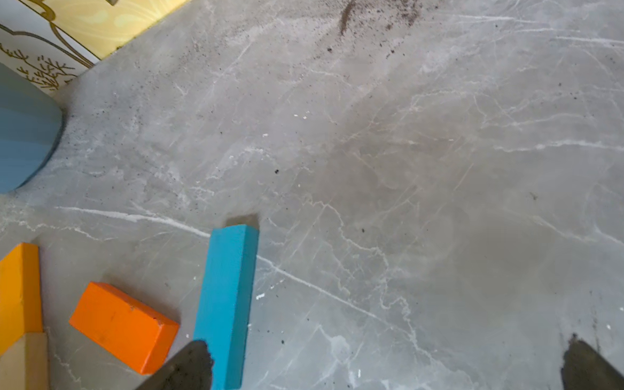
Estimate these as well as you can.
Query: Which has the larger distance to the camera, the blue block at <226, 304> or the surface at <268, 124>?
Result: The surface at <268, 124>.
